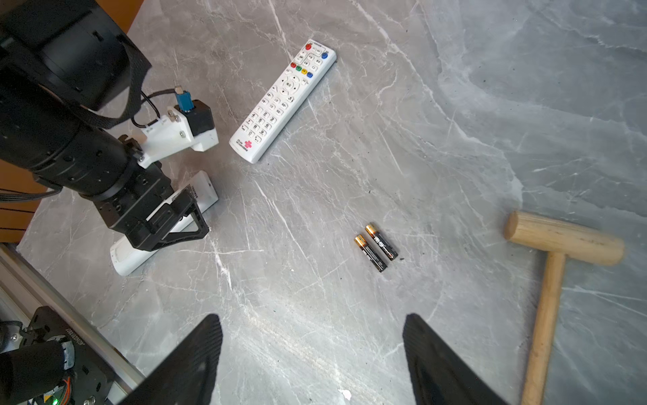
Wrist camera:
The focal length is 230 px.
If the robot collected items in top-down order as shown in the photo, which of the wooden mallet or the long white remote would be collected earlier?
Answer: the long white remote
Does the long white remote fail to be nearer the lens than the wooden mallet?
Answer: yes
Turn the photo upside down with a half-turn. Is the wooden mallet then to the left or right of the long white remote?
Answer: left
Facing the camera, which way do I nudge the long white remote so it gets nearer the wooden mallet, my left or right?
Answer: left
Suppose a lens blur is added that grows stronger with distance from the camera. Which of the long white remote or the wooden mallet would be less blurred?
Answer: the wooden mallet
